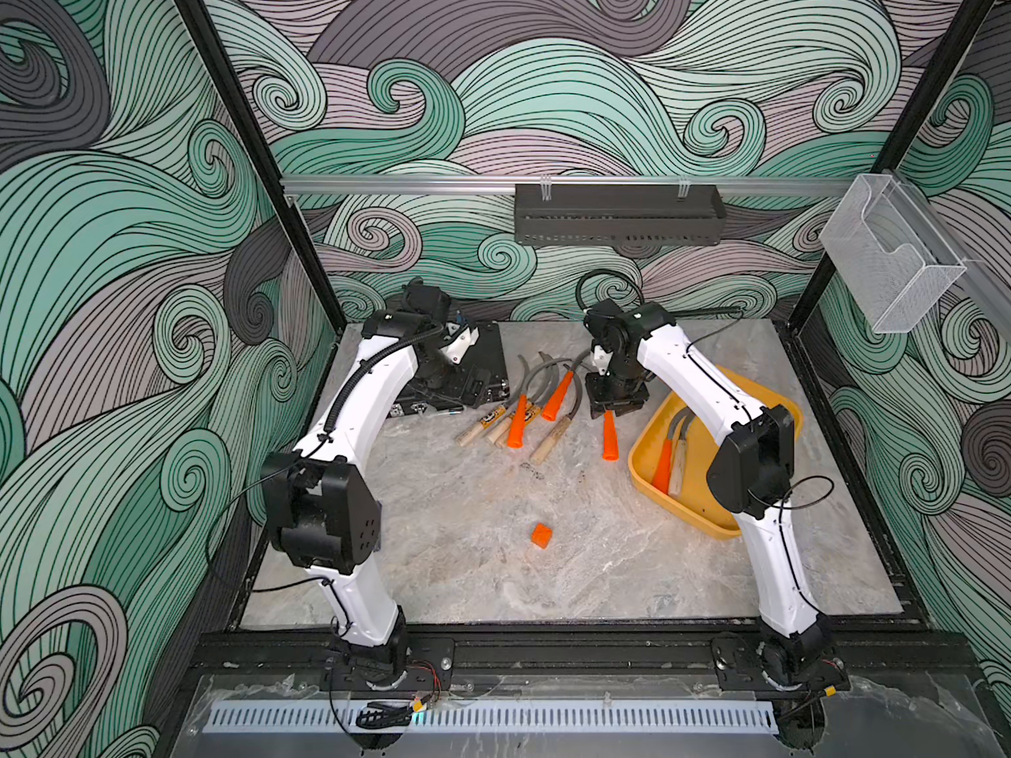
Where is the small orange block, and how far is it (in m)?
(541, 535), 0.864 m
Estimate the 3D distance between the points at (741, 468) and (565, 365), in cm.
63.4
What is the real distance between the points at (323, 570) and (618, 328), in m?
0.472
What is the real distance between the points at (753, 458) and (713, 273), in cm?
71.8
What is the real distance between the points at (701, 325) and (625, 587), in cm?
70.0
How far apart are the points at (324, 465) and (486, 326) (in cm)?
70.8
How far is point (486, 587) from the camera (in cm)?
82.9
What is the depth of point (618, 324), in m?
0.694
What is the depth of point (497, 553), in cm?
86.6
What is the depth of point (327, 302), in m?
1.186
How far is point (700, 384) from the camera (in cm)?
62.0
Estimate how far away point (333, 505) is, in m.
0.459
